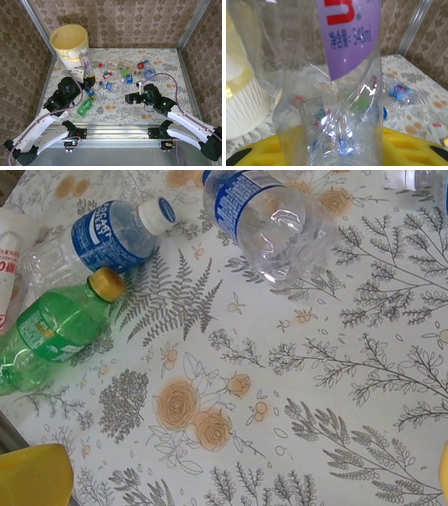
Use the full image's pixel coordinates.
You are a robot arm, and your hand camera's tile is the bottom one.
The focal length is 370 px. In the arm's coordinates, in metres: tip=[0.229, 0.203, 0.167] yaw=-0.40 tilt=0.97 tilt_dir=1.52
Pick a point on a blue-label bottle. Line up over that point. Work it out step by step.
Blue-label bottle: at (259, 210)
Spot straight below the gripper: (374, 479)
Gap right in the picture ~ -0.035 m
Gap up in the picture ~ 0.162 m
Picture right, in the arm's axes = (cos(yaw), sin(yaw)) = (cos(-0.40), sin(-0.40)) = (0.921, -0.389)
Picture up, in the arm's axes = (-sin(yaw), cos(yaw)) = (0.389, 0.921)
Move = gap right * picture right + gap up * picture up = -0.035 * (0.921, -0.389) + 0.162 * (0.389, 0.921) = (0.031, 0.163) m
New position = tip + move = (0.229, 0.203) + (0.031, 0.163) = (0.260, 0.366) m
Distance to move = sqrt(0.031**2 + 0.163**2) = 0.166 m
Lined up before moving (within 0.02 m)? 0.166 >= 0.02, so no
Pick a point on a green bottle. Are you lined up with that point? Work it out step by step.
Green bottle: at (48, 333)
Spot straight below the gripper: (374, 479)
Gap right in the picture ~ -0.248 m
Gap up in the picture ~ 0.125 m
Picture right, in the arm's axes = (cos(yaw), sin(yaw)) = (cos(-0.40), sin(-0.40)) = (0.921, -0.389)
Picture up, in the arm's axes = (-sin(yaw), cos(yaw)) = (0.389, 0.921)
Move = gap right * picture right + gap up * picture up = -0.248 * (0.921, -0.389) + 0.125 * (0.389, 0.921) = (-0.180, 0.212) m
New position = tip + move = (0.229, 0.203) + (-0.180, 0.212) = (0.049, 0.415) m
Distance to move = sqrt((-0.180)**2 + 0.212**2) = 0.278 m
Lined up (within 0.02 m)? 0.278 >= 0.02, so no
